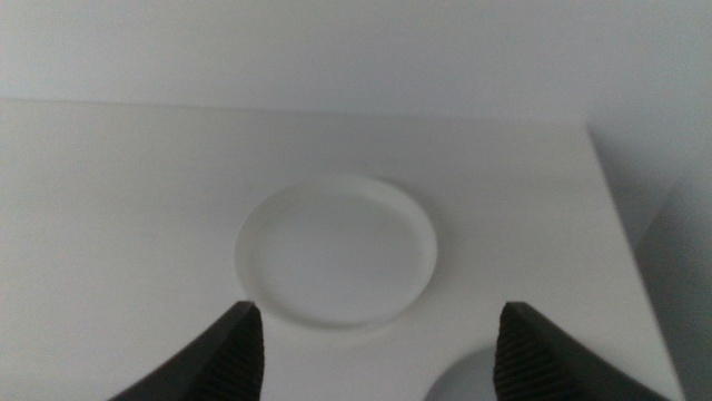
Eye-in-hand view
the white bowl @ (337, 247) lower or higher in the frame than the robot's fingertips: higher
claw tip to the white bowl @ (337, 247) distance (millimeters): 356
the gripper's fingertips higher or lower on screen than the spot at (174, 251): lower
